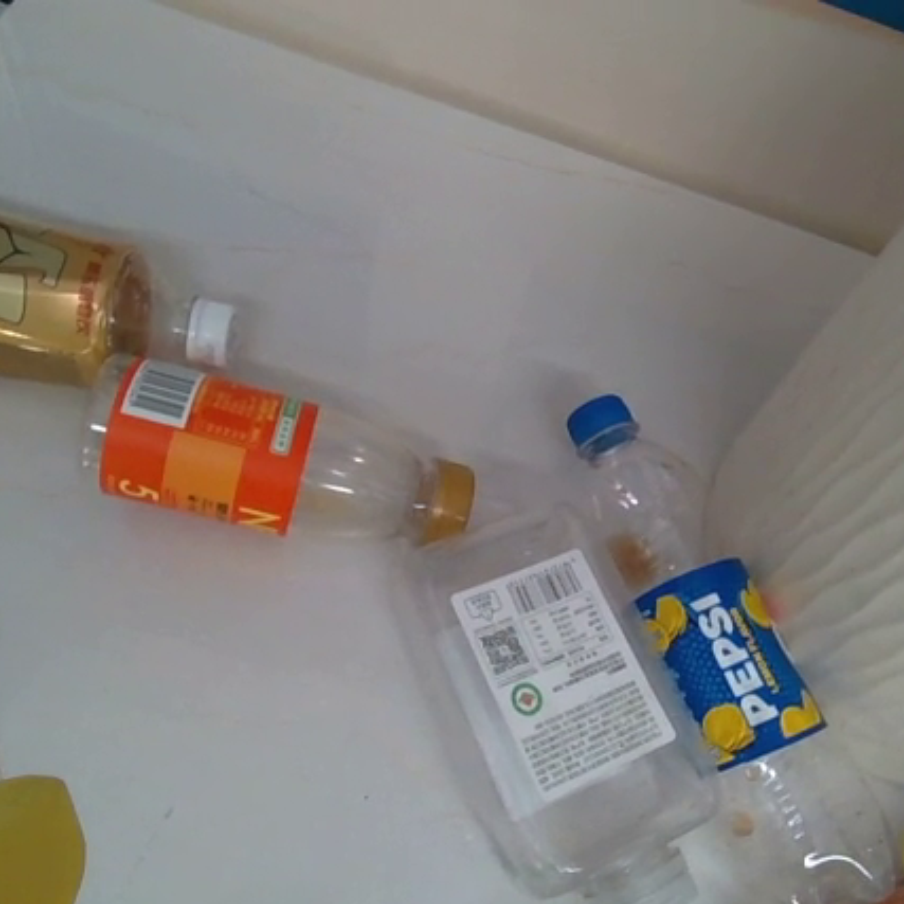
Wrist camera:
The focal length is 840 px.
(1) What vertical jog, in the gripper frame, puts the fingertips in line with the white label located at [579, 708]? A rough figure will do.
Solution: 5 inches down
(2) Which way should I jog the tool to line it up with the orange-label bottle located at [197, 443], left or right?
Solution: left
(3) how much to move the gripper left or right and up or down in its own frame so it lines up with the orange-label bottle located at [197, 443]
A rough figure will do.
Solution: 4 inches left, 2 inches down
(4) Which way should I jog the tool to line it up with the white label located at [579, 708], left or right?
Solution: right
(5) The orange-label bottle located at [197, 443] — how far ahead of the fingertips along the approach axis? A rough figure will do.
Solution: around 9 inches
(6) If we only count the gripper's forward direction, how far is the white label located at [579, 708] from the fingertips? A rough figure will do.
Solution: around 7 inches
